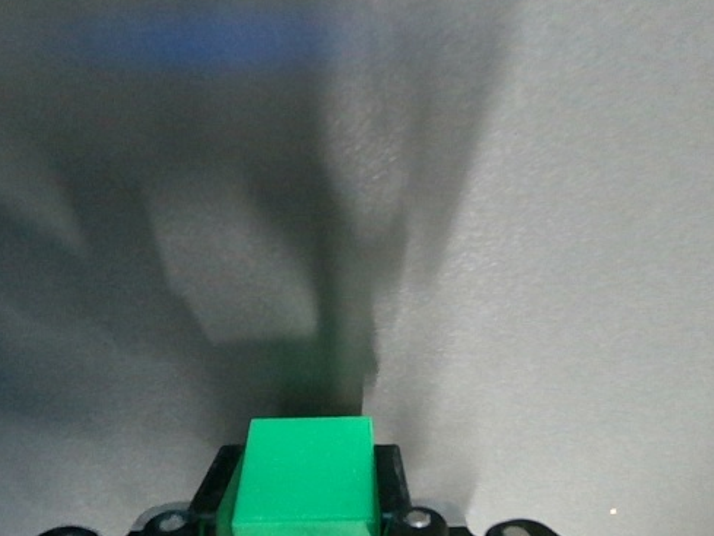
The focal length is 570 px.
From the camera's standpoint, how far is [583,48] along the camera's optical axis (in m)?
0.109

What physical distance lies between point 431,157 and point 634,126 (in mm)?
43

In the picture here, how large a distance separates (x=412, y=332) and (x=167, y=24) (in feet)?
0.305

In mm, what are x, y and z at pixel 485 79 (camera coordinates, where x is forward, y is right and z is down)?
(112, 25, -37)

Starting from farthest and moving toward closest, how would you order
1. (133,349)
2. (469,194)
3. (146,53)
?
(133,349)
(469,194)
(146,53)

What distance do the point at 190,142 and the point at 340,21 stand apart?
3.9 centimetres

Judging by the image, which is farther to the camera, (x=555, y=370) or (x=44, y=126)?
(x=555, y=370)

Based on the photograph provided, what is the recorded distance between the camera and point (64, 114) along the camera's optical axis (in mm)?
111

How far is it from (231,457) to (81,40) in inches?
4.08

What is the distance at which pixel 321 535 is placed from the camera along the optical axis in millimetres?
128

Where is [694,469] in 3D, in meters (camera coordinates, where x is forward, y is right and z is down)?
(0.202, 0.121, 0.073)

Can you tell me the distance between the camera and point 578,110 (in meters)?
0.117

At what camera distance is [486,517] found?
0.214 m

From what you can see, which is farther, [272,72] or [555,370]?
[555,370]

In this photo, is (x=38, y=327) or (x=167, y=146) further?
(x=38, y=327)

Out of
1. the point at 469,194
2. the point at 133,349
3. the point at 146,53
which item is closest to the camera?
the point at 146,53

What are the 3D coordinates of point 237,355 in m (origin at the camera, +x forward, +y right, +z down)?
(0.154, -0.033, 0.024)

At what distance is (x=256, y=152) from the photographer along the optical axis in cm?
11.9

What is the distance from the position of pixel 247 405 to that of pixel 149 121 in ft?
0.291

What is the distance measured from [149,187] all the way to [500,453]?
5.50 inches

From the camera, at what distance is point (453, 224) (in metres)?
0.132

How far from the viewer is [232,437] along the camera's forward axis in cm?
17.6

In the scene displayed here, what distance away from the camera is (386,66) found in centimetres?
10.9
